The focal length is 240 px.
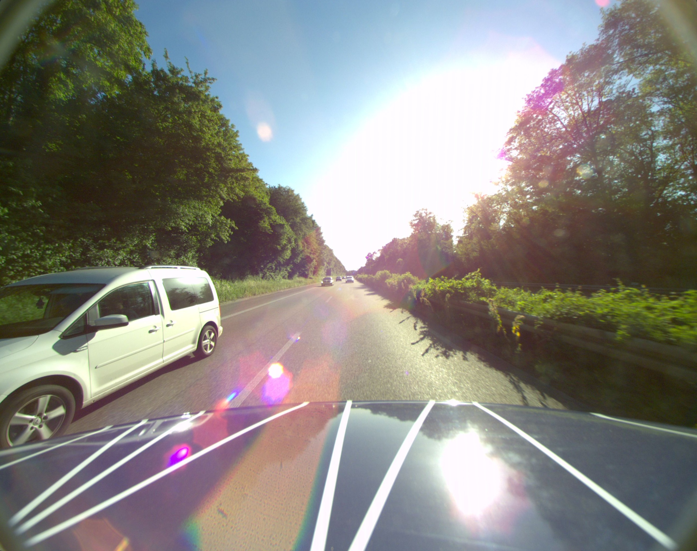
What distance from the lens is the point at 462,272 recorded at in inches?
1684

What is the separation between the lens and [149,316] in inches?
146

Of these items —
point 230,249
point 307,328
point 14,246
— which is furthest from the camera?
point 230,249

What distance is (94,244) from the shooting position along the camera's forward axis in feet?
39.4

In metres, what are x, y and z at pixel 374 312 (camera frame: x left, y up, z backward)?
(-1.10, -1.51, -10.93)

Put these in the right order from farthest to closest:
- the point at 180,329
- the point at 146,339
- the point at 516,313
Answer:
the point at 516,313
the point at 180,329
the point at 146,339

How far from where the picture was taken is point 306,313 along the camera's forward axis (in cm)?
1115

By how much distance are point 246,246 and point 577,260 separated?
104 feet

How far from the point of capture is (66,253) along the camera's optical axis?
10154mm

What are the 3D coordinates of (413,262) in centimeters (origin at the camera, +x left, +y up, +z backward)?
(-1999, 486, -7712)

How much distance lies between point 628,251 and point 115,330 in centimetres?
2654

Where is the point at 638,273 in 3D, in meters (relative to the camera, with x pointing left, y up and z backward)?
(-19.24, 0.32, -16.32)

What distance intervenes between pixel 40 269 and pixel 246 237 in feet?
64.6

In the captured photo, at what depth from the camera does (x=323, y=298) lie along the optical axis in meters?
17.8

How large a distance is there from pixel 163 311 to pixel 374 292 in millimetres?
19277

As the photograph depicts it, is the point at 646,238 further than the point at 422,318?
Yes

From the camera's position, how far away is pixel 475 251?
4274 cm

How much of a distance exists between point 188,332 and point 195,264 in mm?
17506

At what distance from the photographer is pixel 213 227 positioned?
18999 mm

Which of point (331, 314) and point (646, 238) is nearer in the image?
point (331, 314)

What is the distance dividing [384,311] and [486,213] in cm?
5514

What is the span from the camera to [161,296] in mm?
3909

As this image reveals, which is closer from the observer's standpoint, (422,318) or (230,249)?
(422,318)
